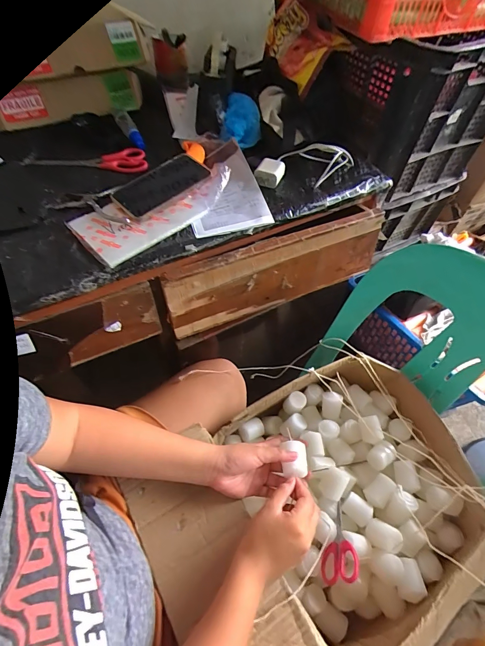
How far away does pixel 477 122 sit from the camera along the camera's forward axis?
2.476 ft

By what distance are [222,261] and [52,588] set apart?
0.416 meters

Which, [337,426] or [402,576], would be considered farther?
[337,426]

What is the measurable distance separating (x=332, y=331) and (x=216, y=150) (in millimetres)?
409

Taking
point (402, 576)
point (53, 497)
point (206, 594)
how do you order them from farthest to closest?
point (402, 576)
point (206, 594)
point (53, 497)

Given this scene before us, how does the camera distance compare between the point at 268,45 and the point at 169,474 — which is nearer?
the point at 169,474

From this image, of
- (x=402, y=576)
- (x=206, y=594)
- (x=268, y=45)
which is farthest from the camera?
(x=268, y=45)

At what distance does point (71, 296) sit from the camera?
45.4 cm

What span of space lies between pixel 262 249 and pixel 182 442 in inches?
12.37

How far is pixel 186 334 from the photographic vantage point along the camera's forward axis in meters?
0.594

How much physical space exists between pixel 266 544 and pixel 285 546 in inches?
0.91

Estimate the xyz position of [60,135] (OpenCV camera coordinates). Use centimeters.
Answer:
(-34.1, -35.1, 64.3)

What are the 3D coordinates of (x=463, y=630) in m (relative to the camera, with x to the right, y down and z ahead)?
(0.392, 0.546, 0.607)

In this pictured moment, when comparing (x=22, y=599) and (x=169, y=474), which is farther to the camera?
(x=169, y=474)

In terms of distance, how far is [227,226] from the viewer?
524 millimetres

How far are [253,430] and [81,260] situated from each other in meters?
0.424

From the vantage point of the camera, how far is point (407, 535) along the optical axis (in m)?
0.514

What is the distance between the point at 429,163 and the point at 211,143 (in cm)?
50.9

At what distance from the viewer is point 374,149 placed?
721mm

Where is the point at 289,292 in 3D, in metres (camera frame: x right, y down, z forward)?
(0.087, -0.058, 0.640)

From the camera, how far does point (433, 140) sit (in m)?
0.723

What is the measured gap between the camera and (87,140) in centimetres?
64.2

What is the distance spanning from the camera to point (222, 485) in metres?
0.465
